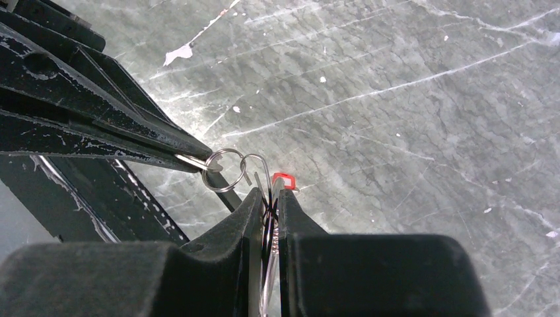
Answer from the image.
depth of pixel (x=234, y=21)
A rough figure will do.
approx. 29 cm
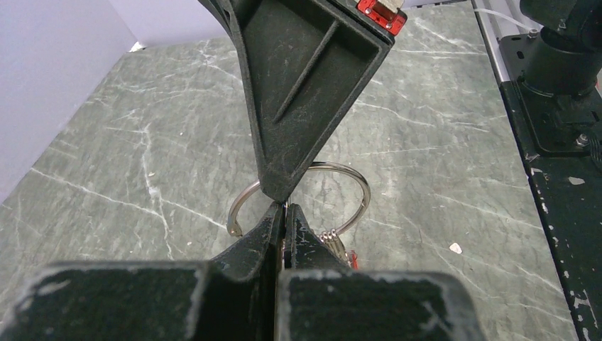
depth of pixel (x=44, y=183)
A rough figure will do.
approx. 47 cm
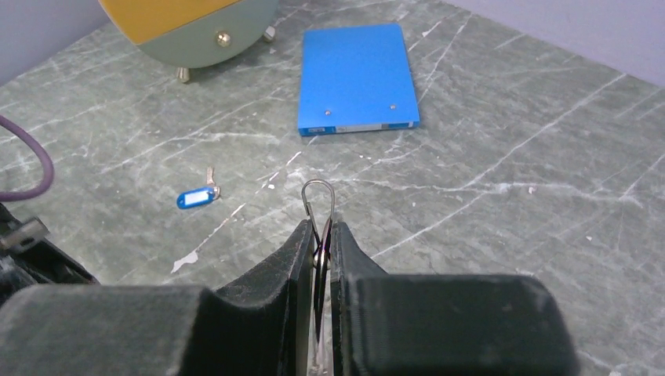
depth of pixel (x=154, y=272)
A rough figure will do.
approx. 39 cm
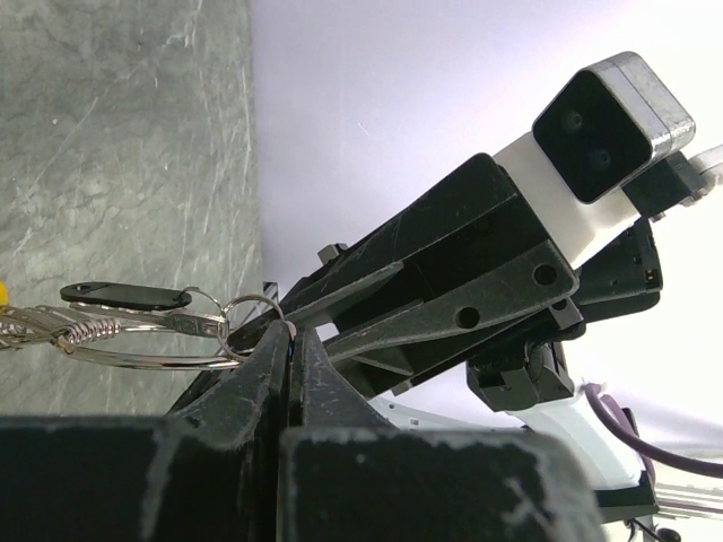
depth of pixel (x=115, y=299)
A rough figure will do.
approx. 17 cm
